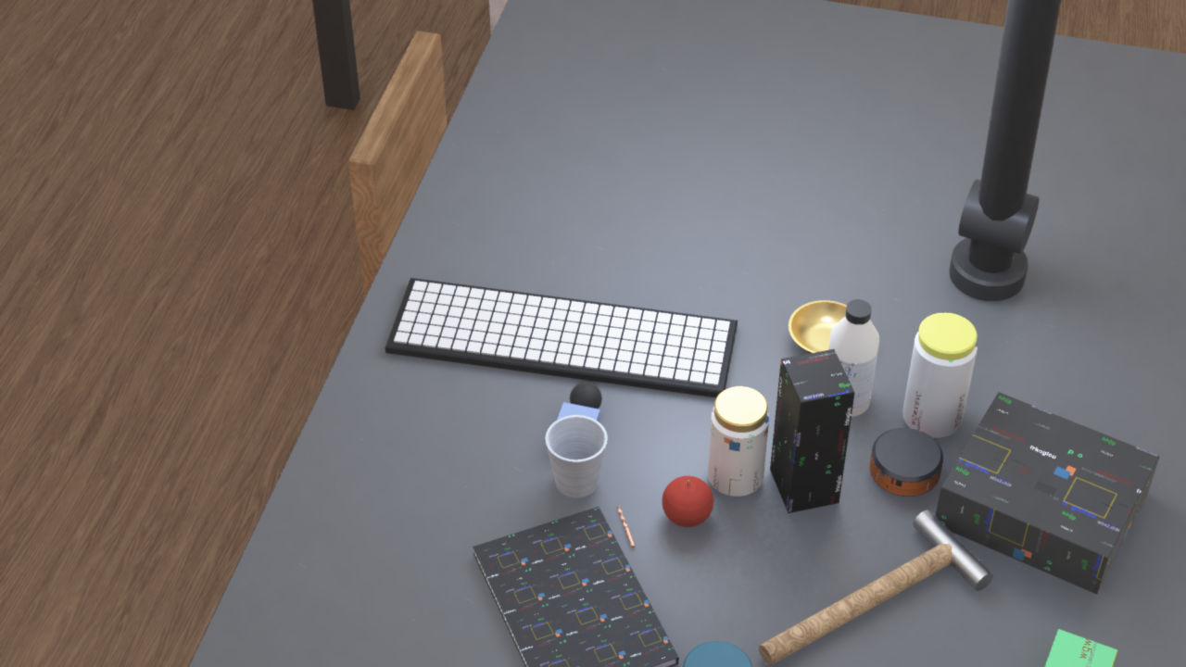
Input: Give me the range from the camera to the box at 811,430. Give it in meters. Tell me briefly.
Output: About 2.17 m from the camera.
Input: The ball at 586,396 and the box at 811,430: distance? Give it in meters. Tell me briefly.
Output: Close to 0.31 m.
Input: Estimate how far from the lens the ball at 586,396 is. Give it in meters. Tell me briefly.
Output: 2.35 m from the camera.
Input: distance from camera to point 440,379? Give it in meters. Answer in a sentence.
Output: I'd say 2.42 m.
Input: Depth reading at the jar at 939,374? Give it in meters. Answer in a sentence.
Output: It's 2.27 m away.
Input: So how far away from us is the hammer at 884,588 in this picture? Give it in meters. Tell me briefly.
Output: About 2.17 m.
